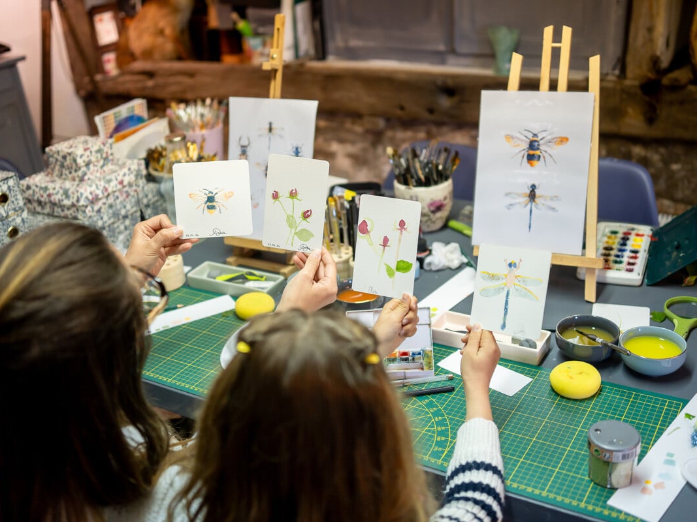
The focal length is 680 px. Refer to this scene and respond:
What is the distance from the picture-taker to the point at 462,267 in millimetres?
2075

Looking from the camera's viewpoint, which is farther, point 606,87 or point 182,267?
point 606,87

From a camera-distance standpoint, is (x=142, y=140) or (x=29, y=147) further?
(x=29, y=147)

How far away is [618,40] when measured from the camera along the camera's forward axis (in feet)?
10.4

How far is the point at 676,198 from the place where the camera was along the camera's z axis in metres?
3.26

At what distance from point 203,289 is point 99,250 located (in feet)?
3.42

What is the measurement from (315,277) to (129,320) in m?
0.62

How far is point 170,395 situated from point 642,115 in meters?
2.54

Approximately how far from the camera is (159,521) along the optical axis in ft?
3.63

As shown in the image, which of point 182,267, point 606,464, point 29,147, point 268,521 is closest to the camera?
point 268,521

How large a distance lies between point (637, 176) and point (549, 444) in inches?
52.1

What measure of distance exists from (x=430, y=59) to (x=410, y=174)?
1.72 m

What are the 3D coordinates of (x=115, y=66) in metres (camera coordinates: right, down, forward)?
(-1.57, -1.31, 4.54)

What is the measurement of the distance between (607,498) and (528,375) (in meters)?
0.39

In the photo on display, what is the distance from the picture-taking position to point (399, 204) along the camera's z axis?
1.62 metres

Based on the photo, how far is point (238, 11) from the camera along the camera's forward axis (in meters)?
4.15

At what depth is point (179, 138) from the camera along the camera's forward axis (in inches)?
94.3

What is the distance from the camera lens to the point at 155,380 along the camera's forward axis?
1653 millimetres

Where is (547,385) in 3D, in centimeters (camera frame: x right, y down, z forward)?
(45, 28, 155)

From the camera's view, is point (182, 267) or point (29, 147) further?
point (29, 147)

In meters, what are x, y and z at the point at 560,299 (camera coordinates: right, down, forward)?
(0.58, 0.11, 1.87)

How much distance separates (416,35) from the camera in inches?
145

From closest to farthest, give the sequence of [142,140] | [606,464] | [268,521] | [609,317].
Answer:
[268,521] < [606,464] < [609,317] < [142,140]
